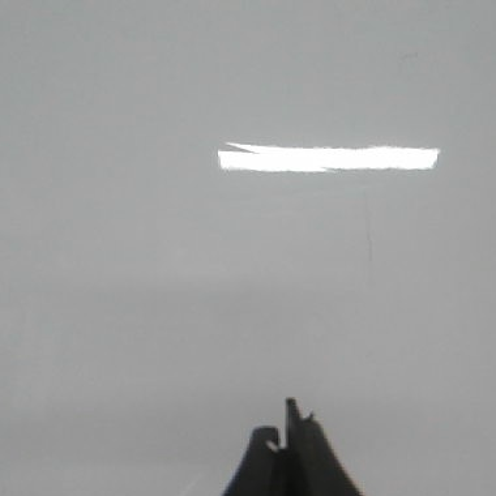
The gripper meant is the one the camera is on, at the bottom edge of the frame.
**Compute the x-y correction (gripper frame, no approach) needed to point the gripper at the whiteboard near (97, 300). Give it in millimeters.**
left by 101 / down by 51

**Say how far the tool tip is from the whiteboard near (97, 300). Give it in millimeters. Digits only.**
248

